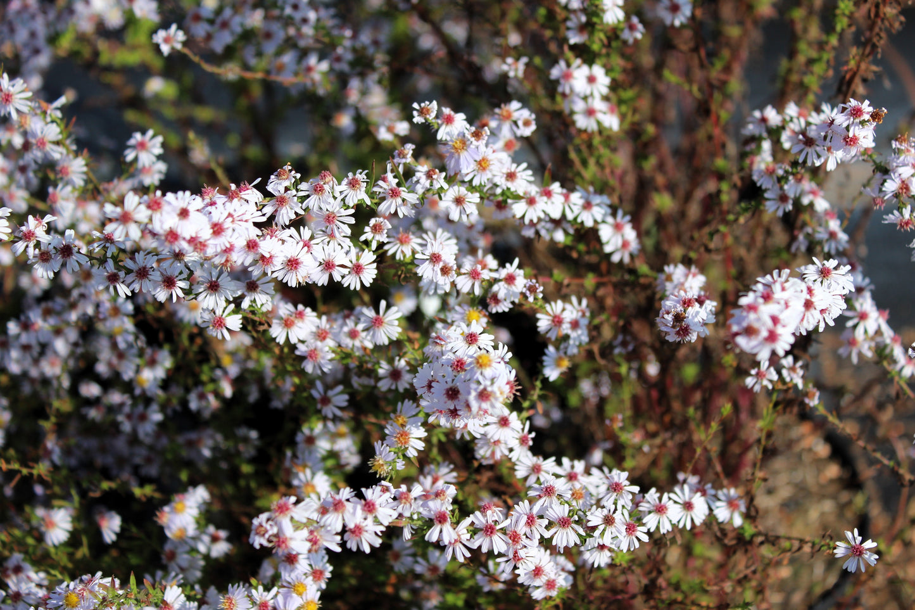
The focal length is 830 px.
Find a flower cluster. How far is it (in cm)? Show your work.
Location: (189, 534)
Edges: (187, 491), (194, 581)
Size in the image = sqrt((194 - 187)**2 + (581 - 491)**2) = 90 px
Real size ~ 3.6 cm
Distance from the camera = focal length * real size / size in the image = 830 * 3.6 / 90 = 33.2 cm
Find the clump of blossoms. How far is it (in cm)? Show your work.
Location: (684, 304)
Edges: (679, 264), (688, 342)
Size in the image = sqrt((688 - 679)**2 + (342 - 264)**2) = 79 px
Real size ~ 2.4 cm
Distance from the camera = focal length * real size / size in the image = 830 * 2.4 / 79 = 25.2 cm
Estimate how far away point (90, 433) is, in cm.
37.4
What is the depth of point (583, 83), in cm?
32.3
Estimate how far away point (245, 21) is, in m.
0.397
